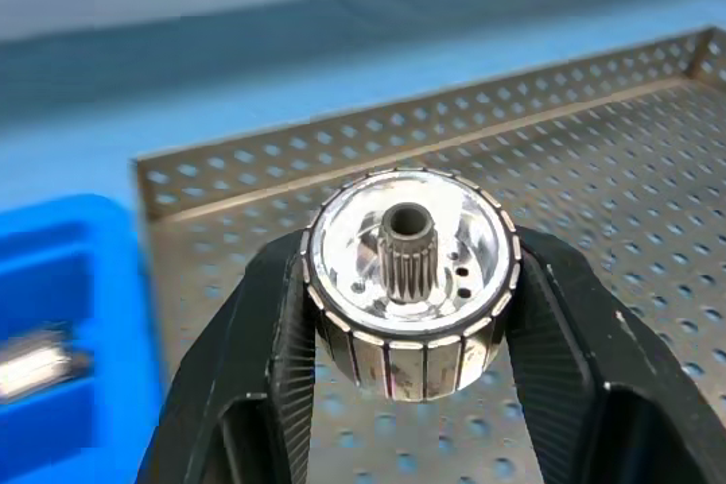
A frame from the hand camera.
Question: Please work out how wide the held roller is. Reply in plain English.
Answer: The held roller is roughly 32mm across.

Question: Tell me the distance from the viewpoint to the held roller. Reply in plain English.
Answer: The held roller sits 80mm from the camera.

